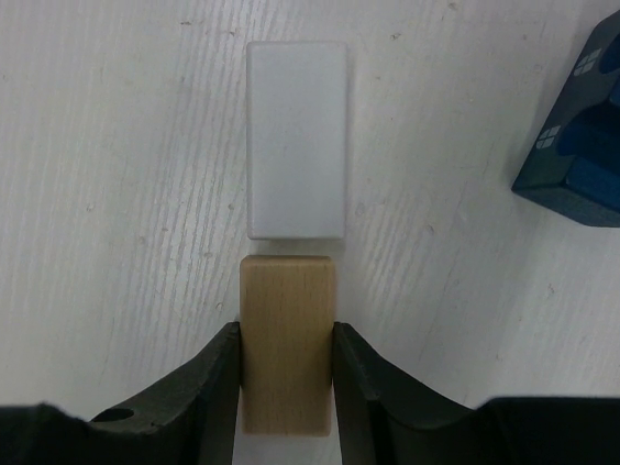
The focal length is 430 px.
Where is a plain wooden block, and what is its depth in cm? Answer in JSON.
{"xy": [288, 291], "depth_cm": 13.1}
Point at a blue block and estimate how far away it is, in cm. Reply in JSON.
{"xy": [578, 170], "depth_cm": 11.4}
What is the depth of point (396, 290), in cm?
14.6
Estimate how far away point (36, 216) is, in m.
0.143
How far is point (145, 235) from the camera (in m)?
0.144
